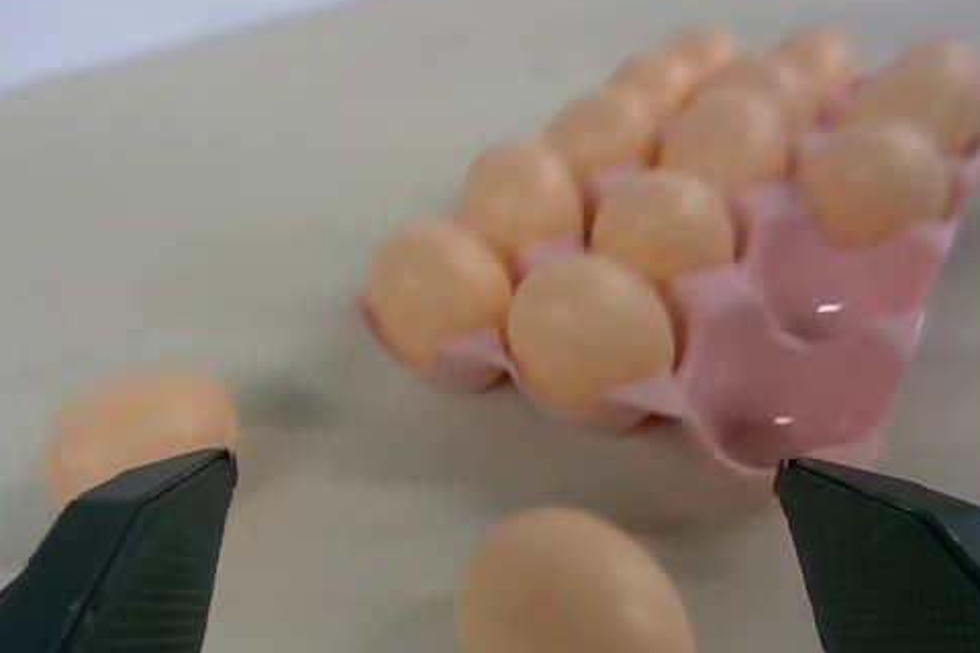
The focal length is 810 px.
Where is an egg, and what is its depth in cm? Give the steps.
Pixel: (141, 417)
Edge pixels: (48, 453), (229, 396)
Apparent size = √((229 - 48)² + (453 - 396)²) = 190 px
True size ≈ 4.7 cm
Depth = focal length · true size / apparent size = 810 · 4.7 / 190 = 20.0 cm
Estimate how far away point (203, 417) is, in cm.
21.1
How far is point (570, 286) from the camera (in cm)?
21.5
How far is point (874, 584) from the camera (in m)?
0.080
